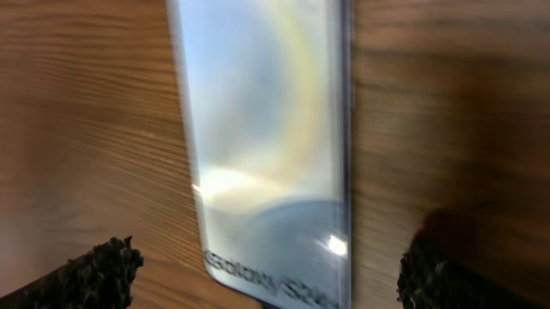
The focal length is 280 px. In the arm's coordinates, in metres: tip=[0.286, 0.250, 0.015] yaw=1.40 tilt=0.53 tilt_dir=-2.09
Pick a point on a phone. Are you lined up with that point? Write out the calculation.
Phone: pixel (262, 48)
Spot straight below the gripper: (301, 224)
Error right in the image ~ -0.019 m
Error up in the image ~ 0.070 m
Image right, in the arm's axes = (cos(yaw), sin(yaw)) = (cos(1.40), sin(1.40)) = (0.170, 0.985)
Image up, in the arm's axes = (-sin(yaw), cos(yaw)) = (-0.985, 0.170)
Move = error right * image right + error up * image up = -0.019 * (0.170, 0.985) + 0.070 * (-0.985, 0.170) = (-0.072, -0.007) m
Goal = tip + move = (0.286, 0.250) + (-0.072, -0.007) = (0.214, 0.243) m
Distance to move = sqrt((-0.072)**2 + (-0.007)**2) = 0.072 m
Lined up (within 0.02 m)? 0.072 >= 0.02, so no
